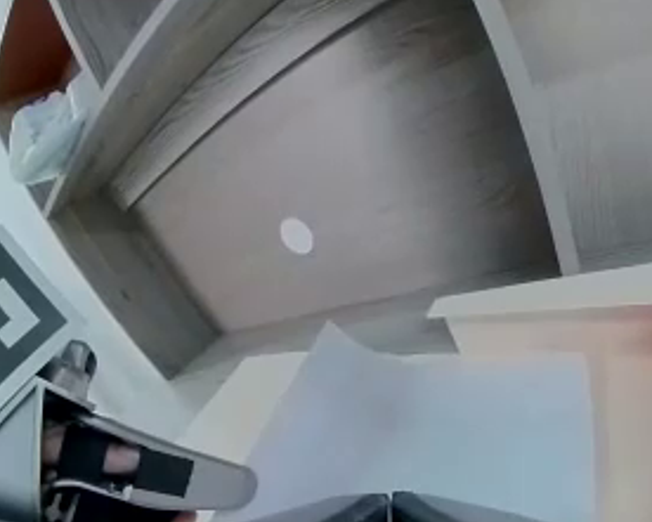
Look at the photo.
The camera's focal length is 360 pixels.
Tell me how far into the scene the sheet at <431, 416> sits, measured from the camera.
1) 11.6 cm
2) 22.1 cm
2) 22.1 cm
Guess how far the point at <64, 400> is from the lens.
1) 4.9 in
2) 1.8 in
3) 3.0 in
1) 4.9 in
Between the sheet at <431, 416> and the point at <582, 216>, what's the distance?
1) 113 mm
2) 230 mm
2) 230 mm
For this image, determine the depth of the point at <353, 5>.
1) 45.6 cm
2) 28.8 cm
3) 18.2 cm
2) 28.8 cm
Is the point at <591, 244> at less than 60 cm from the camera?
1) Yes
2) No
1) Yes
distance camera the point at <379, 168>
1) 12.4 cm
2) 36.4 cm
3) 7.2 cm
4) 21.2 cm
2) 36.4 cm
